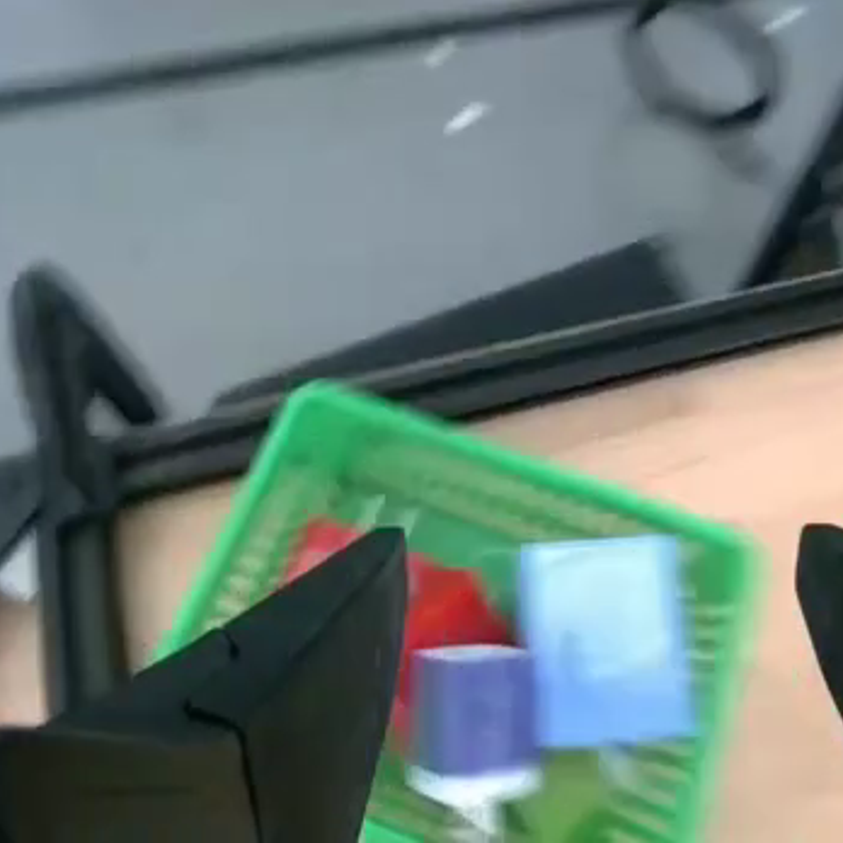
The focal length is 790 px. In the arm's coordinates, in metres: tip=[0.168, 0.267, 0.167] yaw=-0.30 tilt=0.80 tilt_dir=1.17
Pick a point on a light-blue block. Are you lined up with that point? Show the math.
Light-blue block: pixel (599, 638)
Where the gripper would land, going straight down: (528, 663)
Gap right in the image ≈ 0.020 m
Gap up in the image ≈ 0.008 m
Image right, in the arm's axes = (cos(yaw), sin(yaw)) = (cos(-0.30), sin(-0.30)) = (0.955, -0.296)
Image up, in the arm's axes = (-sin(yaw), cos(yaw)) = (0.296, 0.955)
Move = gap right × image right + gap up × image up = 0.020 × (0.955, -0.296) + 0.008 × (0.296, 0.955) = (0.021, 0.002) m
Goal = tip + move = (0.168, 0.267) + (0.021, 0.002) = (0.189, 0.269) m
Distance to move = √(0.021² + 0.002²) = 0.021 m
Lined up (within 0.02 m)? 0.021 ≥ 0.02, so no
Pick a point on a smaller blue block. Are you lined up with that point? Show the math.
Smaller blue block: pixel (468, 713)
Where the gripper would land, going straight down: (528, 663)
Gap right in the image ≈ -0.015 m
Gap up in the image ≈ -0.012 m
Image right, in the arm's axes = (cos(yaw), sin(yaw)) = (cos(-0.30), sin(-0.30)) = (0.955, -0.296)
Image up, in the arm's axes = (-sin(yaw), cos(yaw)) = (0.296, 0.955)
Move = gap right × image right + gap up × image up = -0.015 × (0.955, -0.296) + (-0.012) × (0.296, 0.955) = (-0.018, -0.007) m
Goal = tip + move = (0.168, 0.267) + (-0.018, -0.007) = (0.150, 0.260) m
Distance to move = √((-0.018)² + (-0.007)²) = 0.019 m
Lined up (within 0.02 m)? 0.019 < 0.02, so yes
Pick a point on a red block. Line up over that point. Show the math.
Red block: pixel (437, 614)
Where the gripper would land, going straight down: (528, 663)
Gap right in the image ≈ -0.025 m
Gap up in the image ≈ 0.016 m
Image right, in the arm's axes = (cos(yaw), sin(yaw)) = (cos(-0.30), sin(-0.30)) = (0.955, -0.296)
Image up, in the arm's axes = (-sin(yaw), cos(yaw)) = (0.296, 0.955)
Move = gap right × image right + gap up × image up = -0.025 × (0.955, -0.296) + 0.016 × (0.296, 0.955) = (-0.019, 0.023) m
Goal = tip + move = (0.168, 0.267) + (-0.019, 0.023) = (0.149, 0.290) m
Distance to move = √((-0.019)² + 0.023²) = 0.030 m
Lined up before moving (within 0.02 m)? 0.030 ≥ 0.02, so no
